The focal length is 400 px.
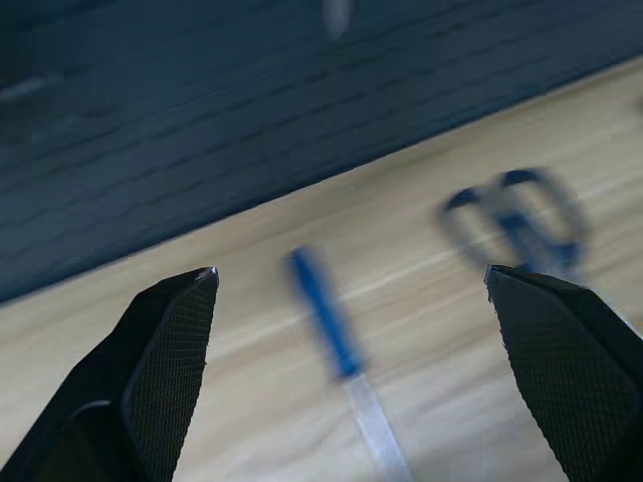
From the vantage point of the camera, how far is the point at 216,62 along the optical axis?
21.6cm

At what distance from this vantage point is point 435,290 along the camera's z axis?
0.827ft

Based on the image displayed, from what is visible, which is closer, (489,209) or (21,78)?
(21,78)

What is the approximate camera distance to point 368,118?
284 mm

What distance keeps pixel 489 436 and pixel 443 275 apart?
0.10 meters

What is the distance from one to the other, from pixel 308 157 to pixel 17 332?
0.818 feet

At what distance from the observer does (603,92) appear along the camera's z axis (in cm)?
31.9

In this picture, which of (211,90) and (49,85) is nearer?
(49,85)

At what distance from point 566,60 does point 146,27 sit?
0.30 metres

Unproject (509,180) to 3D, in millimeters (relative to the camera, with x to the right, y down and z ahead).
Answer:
(137, -45, 286)

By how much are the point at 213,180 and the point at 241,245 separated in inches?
2.01

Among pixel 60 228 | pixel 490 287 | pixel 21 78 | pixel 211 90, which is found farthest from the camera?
pixel 60 228

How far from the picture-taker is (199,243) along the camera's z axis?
0.30 meters

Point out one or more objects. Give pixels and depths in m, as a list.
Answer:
- screwdriver (327,316): 0.253 m

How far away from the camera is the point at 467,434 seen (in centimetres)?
20.8

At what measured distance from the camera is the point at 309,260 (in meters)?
0.28

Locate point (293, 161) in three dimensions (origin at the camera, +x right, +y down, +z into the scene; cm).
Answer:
(-2.0, -6.0, 29.2)

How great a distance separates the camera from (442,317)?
242 millimetres
